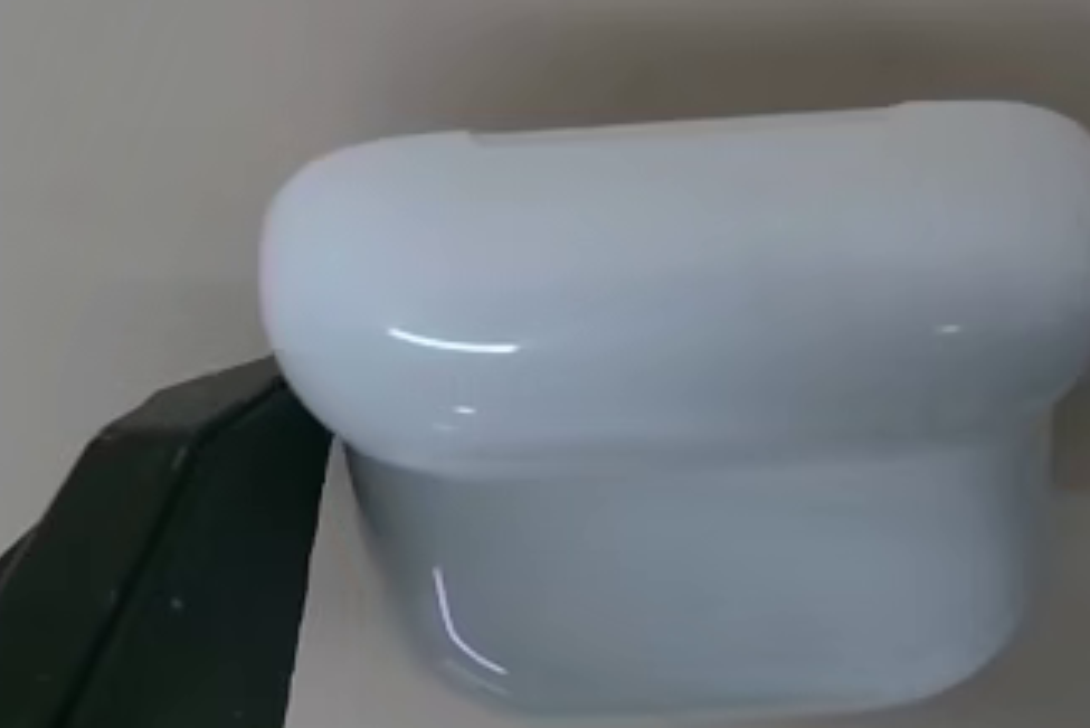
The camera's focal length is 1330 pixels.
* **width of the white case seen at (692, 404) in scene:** 4.4 centimeters.
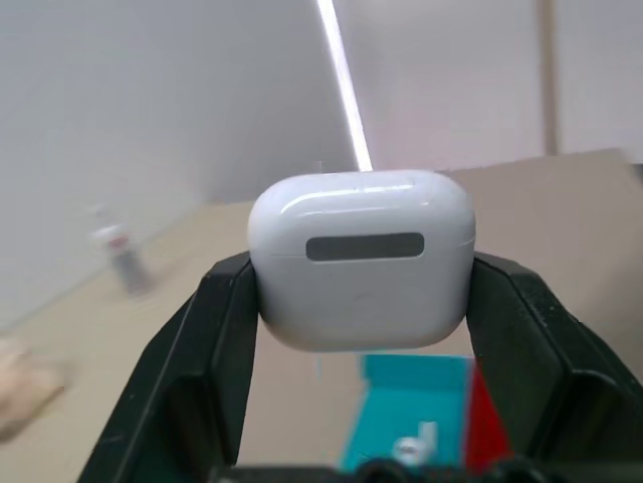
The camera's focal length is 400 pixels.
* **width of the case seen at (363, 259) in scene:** 4.8 centimeters.
